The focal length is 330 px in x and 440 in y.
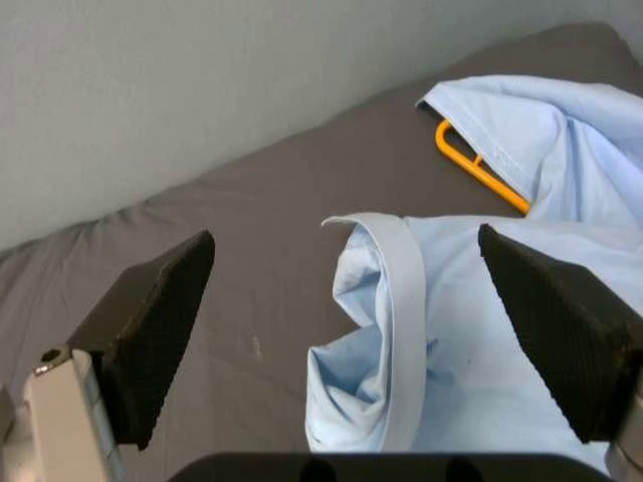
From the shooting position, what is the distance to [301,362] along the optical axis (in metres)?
0.414

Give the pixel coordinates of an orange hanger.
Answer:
(477,166)

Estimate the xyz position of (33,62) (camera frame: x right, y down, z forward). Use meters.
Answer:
(-0.408, -0.193, 0.462)

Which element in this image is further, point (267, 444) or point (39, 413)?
point (267, 444)

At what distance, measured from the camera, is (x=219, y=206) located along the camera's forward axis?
22.41 inches

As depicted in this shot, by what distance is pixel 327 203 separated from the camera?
51.2 centimetres

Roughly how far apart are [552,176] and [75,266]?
75.2 cm

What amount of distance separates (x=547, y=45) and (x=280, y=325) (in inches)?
20.96

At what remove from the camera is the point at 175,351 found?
0.306ft

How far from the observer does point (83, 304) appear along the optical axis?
0.545 meters

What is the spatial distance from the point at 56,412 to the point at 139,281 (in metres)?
0.032

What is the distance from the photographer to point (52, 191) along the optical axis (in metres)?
0.602

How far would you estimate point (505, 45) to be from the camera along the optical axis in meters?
0.544

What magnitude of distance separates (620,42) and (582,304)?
60.8 cm

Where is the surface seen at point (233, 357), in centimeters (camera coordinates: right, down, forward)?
(-11.4, 11.7, 44.0)

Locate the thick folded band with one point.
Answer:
[397,301]

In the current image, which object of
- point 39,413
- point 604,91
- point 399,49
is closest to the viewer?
point 39,413

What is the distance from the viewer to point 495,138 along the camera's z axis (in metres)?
0.423

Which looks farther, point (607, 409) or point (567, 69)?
point (567, 69)
